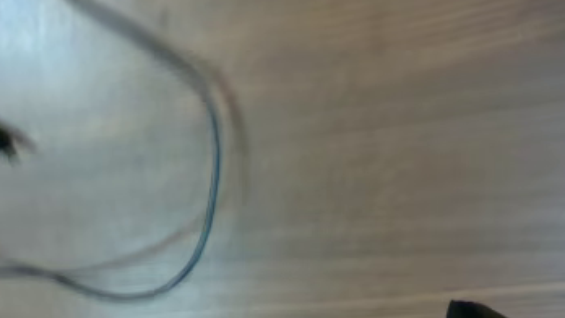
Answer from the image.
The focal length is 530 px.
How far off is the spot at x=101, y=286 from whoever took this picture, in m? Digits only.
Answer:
0.318
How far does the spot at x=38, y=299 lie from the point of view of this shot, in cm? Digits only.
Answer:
33.0
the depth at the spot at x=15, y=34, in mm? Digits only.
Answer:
260
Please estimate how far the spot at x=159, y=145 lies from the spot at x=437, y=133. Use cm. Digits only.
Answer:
13.7
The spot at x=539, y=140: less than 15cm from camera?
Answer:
Nope
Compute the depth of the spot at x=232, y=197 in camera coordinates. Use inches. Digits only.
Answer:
11.1
